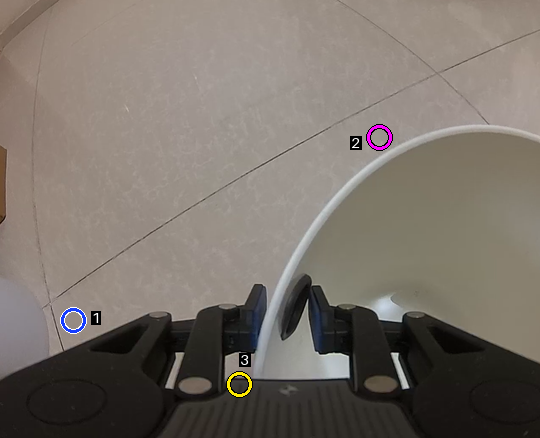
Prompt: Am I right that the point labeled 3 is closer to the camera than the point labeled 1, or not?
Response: yes

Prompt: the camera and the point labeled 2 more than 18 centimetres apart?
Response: yes

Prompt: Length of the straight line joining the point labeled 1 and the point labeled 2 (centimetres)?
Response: 53.2

